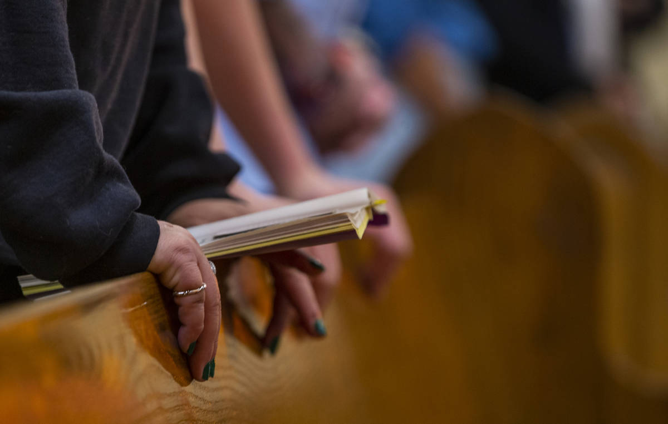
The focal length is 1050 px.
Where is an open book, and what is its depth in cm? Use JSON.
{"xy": [273, 231], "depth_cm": 75.9}
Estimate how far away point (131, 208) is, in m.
0.708
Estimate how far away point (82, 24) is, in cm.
80.3
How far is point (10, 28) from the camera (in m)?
0.699
